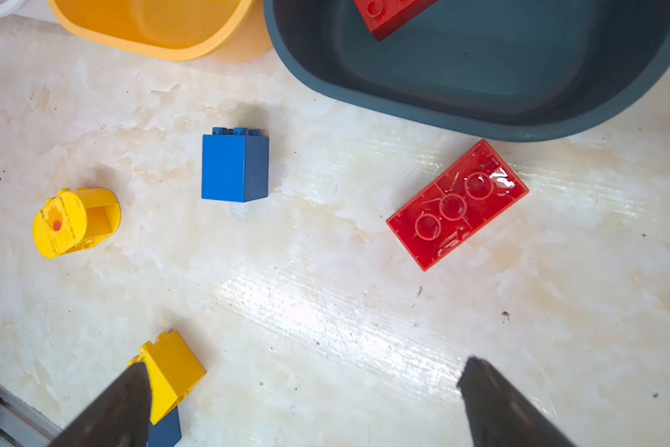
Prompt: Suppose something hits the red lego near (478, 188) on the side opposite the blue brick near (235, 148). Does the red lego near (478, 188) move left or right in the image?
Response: Left

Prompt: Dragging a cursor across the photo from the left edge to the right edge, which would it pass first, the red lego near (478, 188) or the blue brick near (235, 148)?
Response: The blue brick

